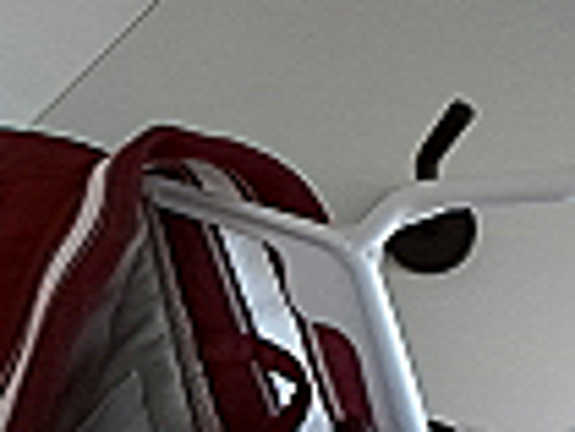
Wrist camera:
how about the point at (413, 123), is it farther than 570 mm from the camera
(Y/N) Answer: N.
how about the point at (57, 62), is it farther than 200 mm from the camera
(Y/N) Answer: Y.
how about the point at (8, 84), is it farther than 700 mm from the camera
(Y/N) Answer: N.
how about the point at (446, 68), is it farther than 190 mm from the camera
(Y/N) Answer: Y.
